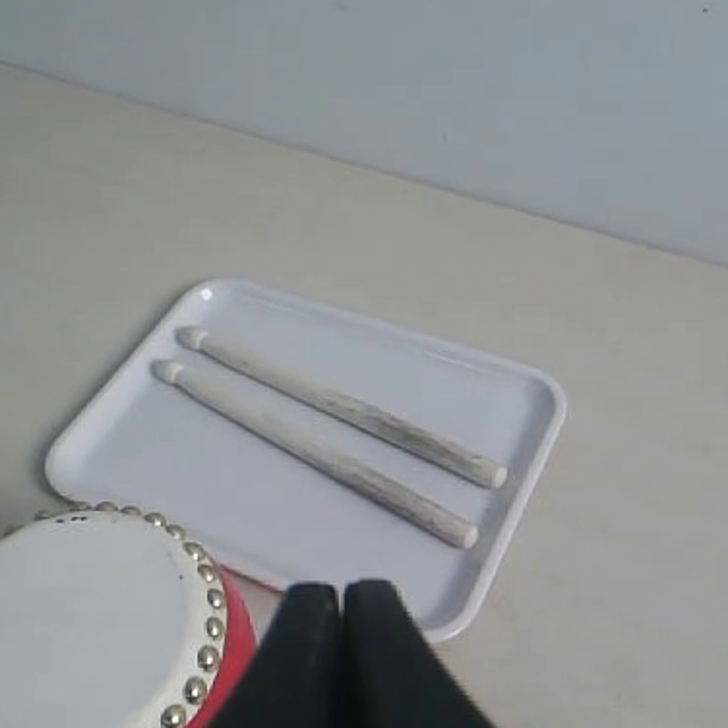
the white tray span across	26.5 cm.
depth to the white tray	57.3 cm.
